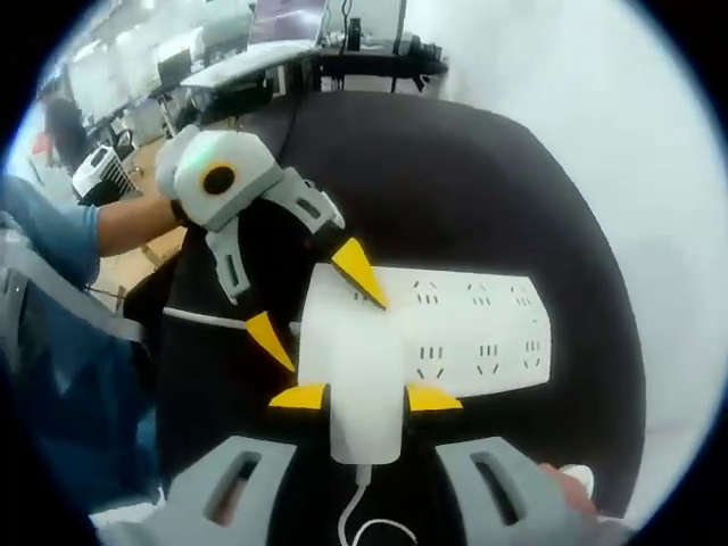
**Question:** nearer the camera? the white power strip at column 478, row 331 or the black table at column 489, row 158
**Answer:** The white power strip.

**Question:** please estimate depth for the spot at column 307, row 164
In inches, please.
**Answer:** 11.2 inches.

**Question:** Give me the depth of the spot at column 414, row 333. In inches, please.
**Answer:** 6.1 inches.

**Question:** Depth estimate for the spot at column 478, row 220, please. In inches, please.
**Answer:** 10.1 inches.

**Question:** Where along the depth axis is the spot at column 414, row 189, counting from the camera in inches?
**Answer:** 10.7 inches.

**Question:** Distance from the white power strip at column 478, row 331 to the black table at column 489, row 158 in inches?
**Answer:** 12.7 inches.

